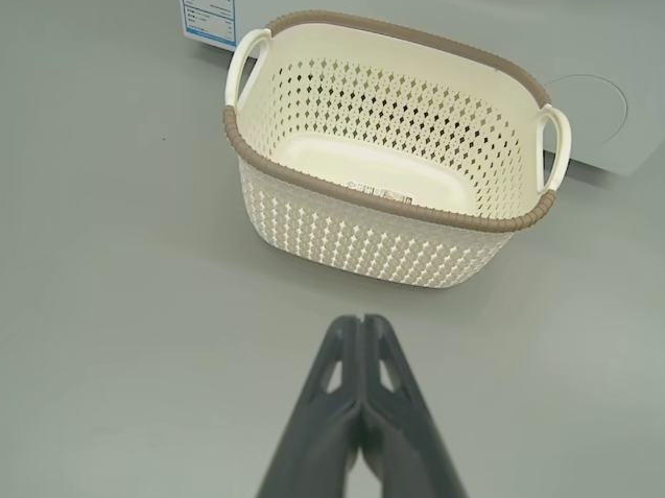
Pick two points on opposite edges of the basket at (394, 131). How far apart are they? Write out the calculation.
Real size: about 24.7 cm
Endpoints: (357, 273), (420, 33)
Size in the image = sqrt((420 - 357)^2 + (273 - 33)^2) = 248 px
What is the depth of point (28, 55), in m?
0.603
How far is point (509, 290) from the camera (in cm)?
53.0
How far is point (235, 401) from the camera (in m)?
0.426
